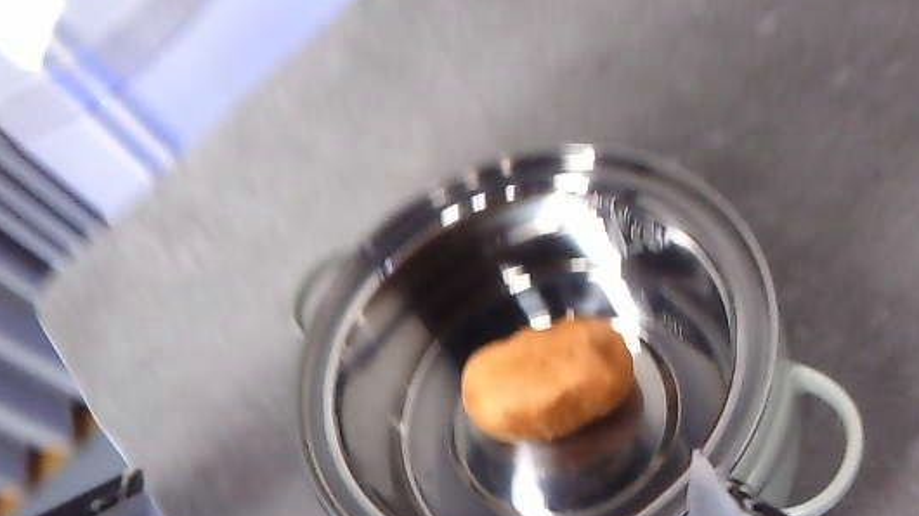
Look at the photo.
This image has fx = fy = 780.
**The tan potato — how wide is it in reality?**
~0.06 metres.

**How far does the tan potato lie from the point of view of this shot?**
~0.40 metres.

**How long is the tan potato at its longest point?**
~0.09 metres.

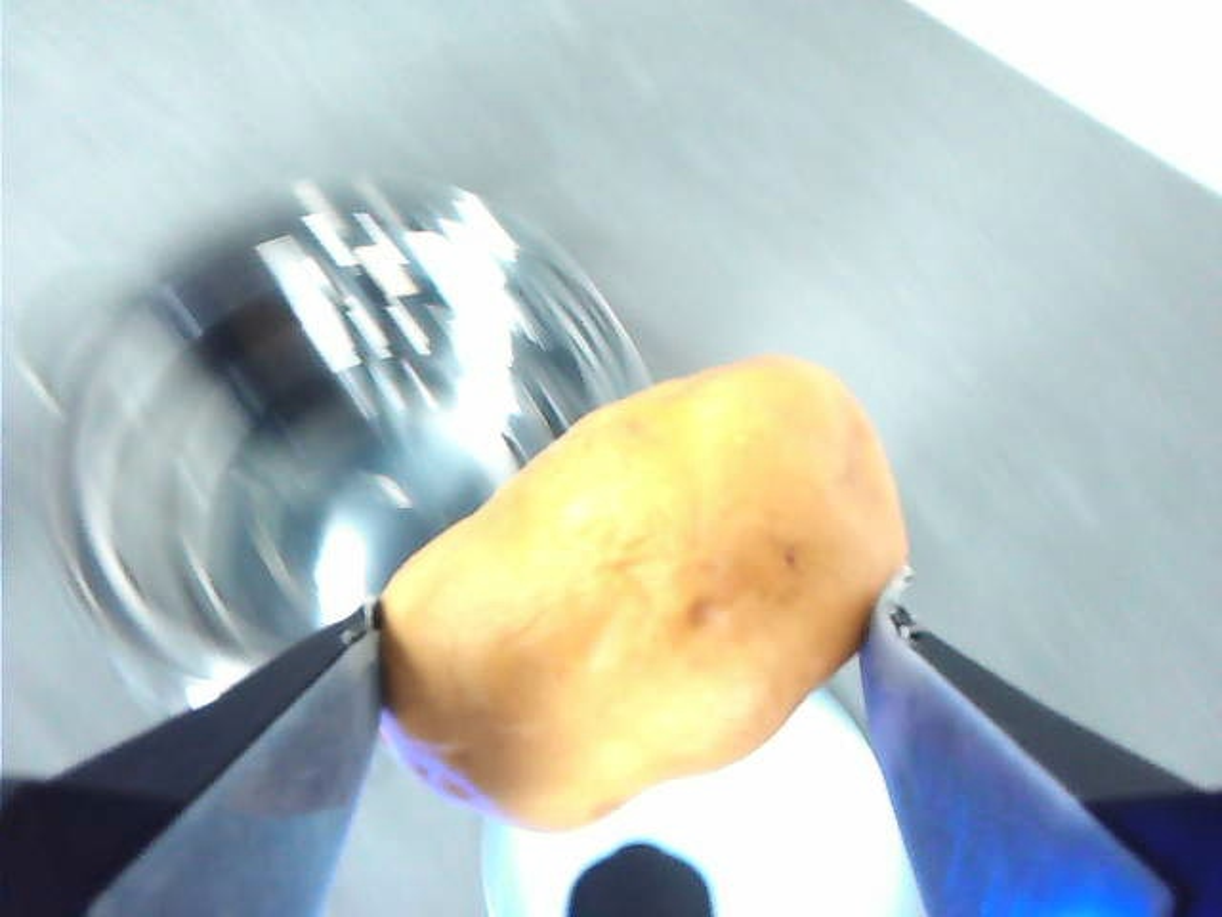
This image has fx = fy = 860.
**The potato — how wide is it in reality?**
~0.05 metres.

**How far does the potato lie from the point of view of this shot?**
~0.11 metres.

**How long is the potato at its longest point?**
~0.08 metres.

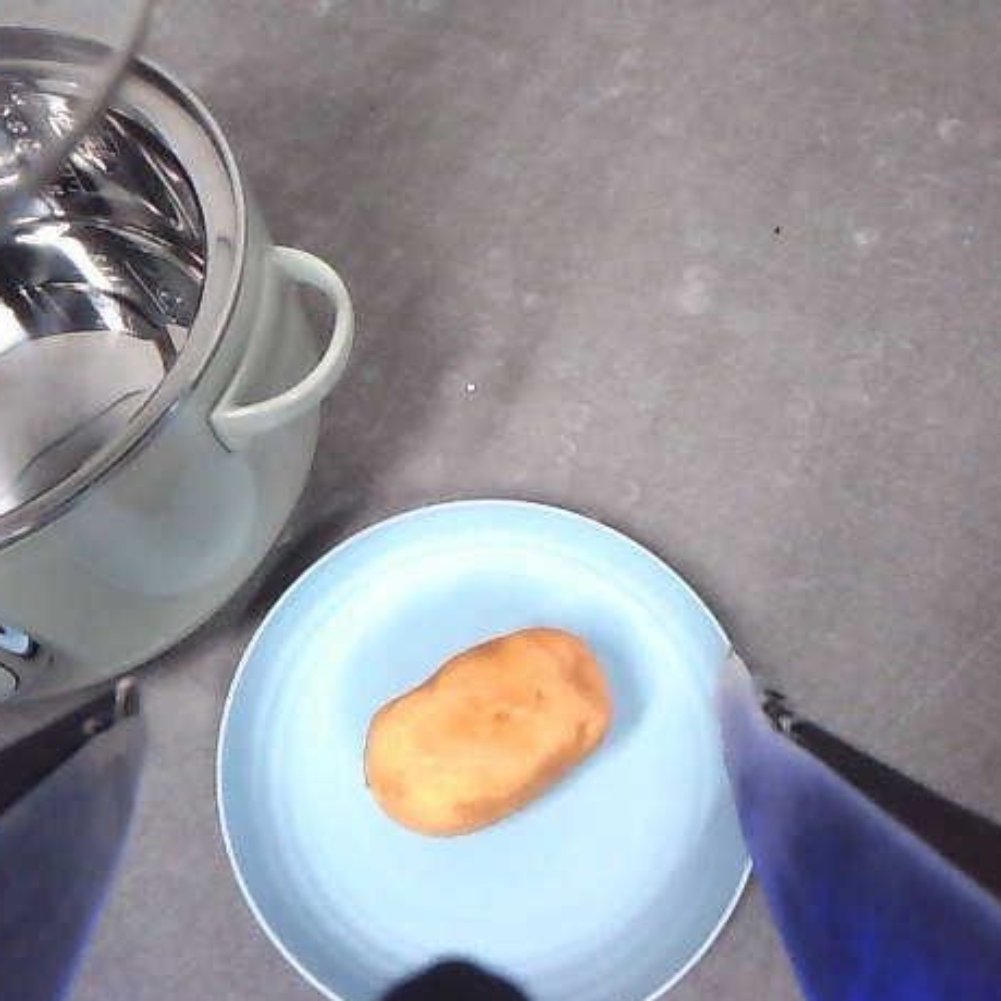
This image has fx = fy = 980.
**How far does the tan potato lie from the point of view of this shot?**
~0.33 metres.

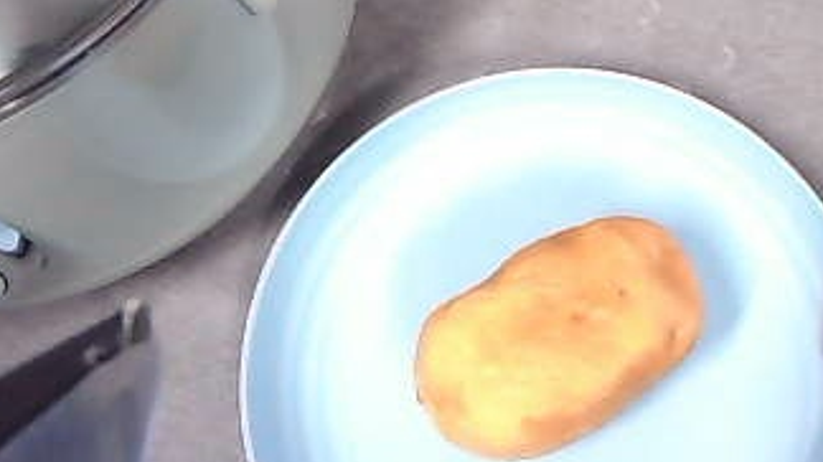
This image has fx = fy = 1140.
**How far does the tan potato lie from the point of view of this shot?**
~0.33 metres.

